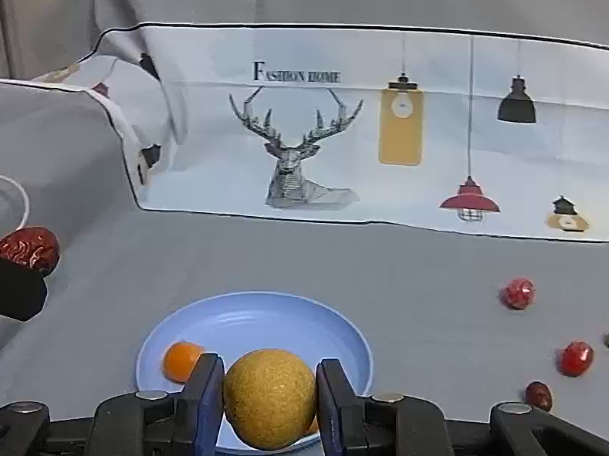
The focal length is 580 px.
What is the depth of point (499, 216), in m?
0.721
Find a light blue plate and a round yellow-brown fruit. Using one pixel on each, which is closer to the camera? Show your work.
Light blue plate: at (231, 325), depth ≈ 54.8 cm
Round yellow-brown fruit: at (269, 385), depth ≈ 13.0 cm
Depths: 13.0 < 54.8
Closer to the camera: round yellow-brown fruit
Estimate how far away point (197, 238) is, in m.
0.713
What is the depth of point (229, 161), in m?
0.833
